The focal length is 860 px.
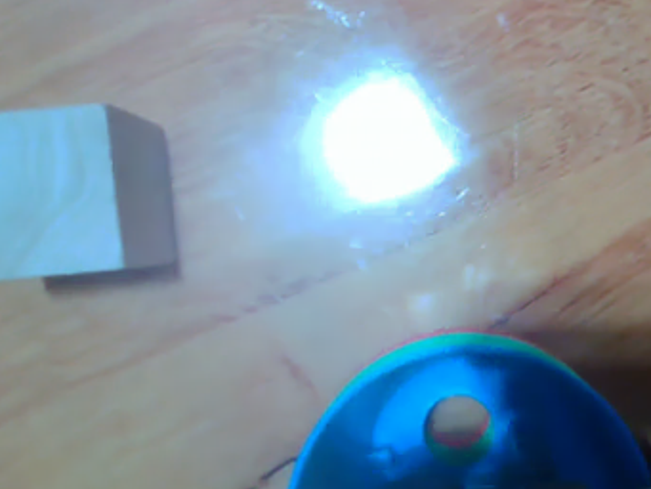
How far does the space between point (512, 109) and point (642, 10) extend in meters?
0.057

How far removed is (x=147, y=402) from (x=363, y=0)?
15.7 cm

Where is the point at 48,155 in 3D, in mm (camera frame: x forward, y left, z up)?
(260, 78, 25)

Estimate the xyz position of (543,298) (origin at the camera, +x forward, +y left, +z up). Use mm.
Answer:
(293, -75, -19)

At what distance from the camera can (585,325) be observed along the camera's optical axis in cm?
29.2

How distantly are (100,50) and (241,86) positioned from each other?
4.9cm

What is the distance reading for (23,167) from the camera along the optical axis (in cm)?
26.1

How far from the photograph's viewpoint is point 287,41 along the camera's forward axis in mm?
303

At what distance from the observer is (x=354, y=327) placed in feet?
0.988

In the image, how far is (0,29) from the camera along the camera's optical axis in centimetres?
31.5

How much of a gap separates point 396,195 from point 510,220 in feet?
0.134

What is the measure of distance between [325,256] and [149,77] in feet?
0.282

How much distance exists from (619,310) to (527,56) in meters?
0.094

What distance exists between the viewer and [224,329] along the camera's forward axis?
307 millimetres

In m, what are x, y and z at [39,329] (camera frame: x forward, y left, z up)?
(0.314, 0.097, -0.029)

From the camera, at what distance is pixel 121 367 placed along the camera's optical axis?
1.020 feet

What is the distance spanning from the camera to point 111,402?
31.1 centimetres

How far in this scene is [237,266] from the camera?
0.306m
